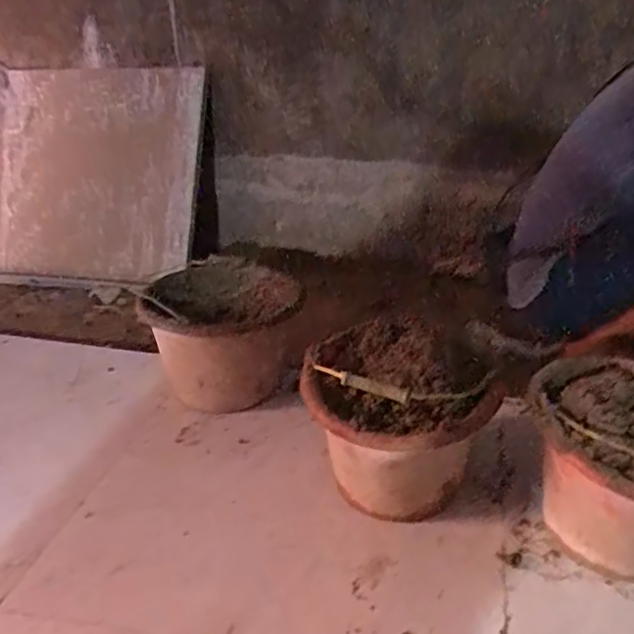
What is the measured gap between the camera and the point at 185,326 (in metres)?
1.008

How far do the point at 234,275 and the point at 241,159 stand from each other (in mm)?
448

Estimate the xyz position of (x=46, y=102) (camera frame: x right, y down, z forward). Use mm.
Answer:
(-692, -550, 1618)

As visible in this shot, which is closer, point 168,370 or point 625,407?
point 625,407

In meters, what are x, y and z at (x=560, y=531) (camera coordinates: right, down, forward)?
(0.311, 0.274, 0.781)

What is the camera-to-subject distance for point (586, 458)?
67.2cm

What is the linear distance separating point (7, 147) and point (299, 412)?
119.9 centimetres

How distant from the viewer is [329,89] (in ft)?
4.411

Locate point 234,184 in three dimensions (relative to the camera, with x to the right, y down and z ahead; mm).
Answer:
(-206, -333, 1569)

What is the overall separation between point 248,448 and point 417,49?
0.849 meters

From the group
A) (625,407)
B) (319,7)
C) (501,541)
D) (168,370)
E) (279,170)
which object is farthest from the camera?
(279,170)

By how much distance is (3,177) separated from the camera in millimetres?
1810

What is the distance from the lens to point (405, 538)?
2.694 feet

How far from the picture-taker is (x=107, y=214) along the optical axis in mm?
1550

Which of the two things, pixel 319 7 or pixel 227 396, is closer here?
pixel 227 396

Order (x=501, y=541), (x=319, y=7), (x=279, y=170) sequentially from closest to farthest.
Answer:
(x=501, y=541), (x=319, y=7), (x=279, y=170)

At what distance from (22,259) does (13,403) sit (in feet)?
2.038

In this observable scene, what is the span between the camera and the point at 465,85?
1.300 m

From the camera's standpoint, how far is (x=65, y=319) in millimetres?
1514

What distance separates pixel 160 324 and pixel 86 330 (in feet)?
1.762

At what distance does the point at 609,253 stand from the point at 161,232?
3.303 feet

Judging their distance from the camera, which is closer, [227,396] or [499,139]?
[227,396]

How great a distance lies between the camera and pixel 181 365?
1040 millimetres
